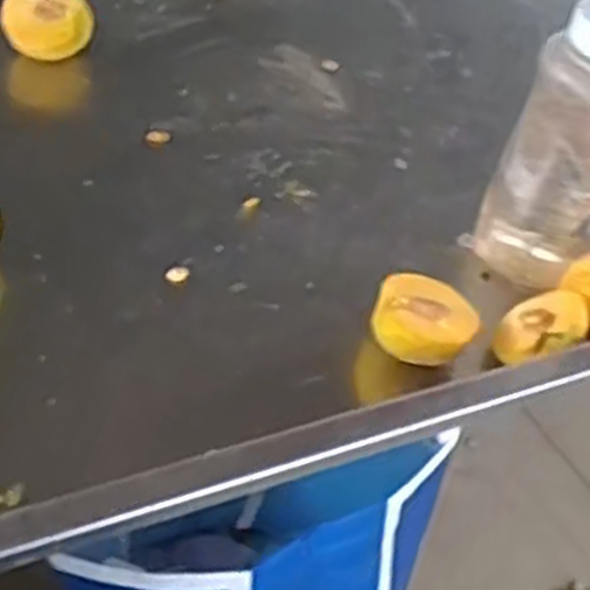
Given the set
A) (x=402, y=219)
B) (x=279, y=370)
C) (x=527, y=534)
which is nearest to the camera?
(x=279, y=370)

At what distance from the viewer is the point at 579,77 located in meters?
0.596

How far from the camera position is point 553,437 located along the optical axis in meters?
1.067

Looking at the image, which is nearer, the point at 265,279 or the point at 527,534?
the point at 265,279

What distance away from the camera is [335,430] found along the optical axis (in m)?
0.528

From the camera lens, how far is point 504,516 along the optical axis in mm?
986

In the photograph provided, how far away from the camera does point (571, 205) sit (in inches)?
25.38

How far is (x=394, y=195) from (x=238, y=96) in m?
0.168

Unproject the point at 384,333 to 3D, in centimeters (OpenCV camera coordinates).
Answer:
(5.5, 2.4, 59.8)

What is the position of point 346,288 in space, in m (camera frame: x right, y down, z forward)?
(0.035, -0.004, 0.666)

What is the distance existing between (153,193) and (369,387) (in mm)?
216

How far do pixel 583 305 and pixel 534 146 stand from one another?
0.367 feet

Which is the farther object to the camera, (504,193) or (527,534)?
(527,534)

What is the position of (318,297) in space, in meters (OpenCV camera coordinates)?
(0.016, 0.001, 0.656)

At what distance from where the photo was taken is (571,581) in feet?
3.130

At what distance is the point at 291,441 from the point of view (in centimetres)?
51.7

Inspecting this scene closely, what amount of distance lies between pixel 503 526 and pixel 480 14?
1.691ft

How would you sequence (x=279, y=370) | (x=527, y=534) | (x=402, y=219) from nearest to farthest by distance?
1. (x=279, y=370)
2. (x=402, y=219)
3. (x=527, y=534)

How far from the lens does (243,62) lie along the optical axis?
2.806ft

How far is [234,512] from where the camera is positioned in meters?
0.880

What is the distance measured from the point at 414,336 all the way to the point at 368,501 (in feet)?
0.383

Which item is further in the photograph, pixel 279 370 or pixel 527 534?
pixel 527 534

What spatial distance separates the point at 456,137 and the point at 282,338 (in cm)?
29.0
